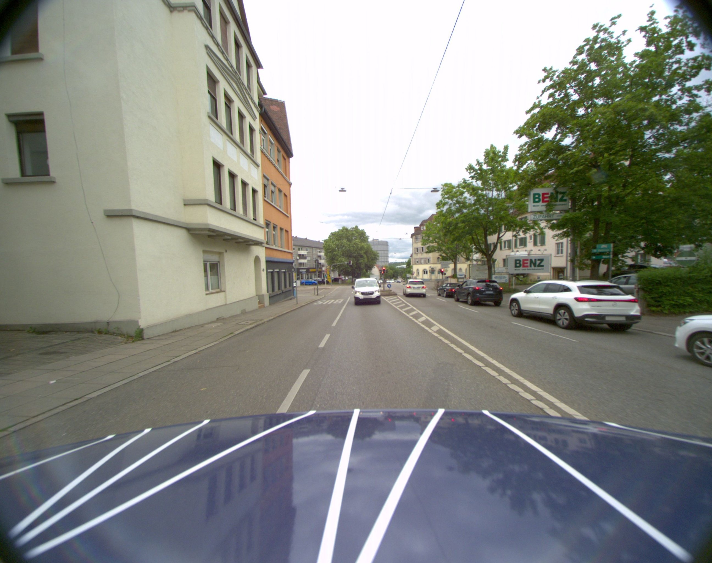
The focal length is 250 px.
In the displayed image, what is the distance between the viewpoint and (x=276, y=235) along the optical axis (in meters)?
20.4

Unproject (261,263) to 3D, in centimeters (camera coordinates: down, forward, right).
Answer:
(-139, 1645, -628)

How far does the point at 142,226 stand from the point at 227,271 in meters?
4.78

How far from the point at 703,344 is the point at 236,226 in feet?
46.6

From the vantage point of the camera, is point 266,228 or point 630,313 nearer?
point 630,313

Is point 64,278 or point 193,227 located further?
point 193,227

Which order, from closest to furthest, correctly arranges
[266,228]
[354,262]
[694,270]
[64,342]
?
[64,342]
[694,270]
[266,228]
[354,262]

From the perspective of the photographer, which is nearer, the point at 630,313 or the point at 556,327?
the point at 630,313

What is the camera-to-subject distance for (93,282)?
23.4 ft

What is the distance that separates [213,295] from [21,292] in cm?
509

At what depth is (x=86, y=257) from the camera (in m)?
7.09

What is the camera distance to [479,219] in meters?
20.2

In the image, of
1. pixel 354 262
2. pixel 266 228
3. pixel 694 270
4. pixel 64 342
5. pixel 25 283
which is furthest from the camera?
pixel 354 262

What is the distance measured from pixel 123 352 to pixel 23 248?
14.5ft

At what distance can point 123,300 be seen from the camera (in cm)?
716

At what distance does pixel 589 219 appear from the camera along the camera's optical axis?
12.8 m

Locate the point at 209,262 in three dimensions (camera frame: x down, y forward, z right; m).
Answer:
(-0.97, 11.08, -6.56)

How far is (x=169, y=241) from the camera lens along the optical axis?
8467 millimetres

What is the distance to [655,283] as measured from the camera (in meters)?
9.39

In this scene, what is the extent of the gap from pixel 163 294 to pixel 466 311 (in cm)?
1331

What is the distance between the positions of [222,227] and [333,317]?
6186 mm

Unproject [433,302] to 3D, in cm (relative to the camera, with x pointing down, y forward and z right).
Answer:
(130, 1797, 547)

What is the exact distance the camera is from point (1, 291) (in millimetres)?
7166
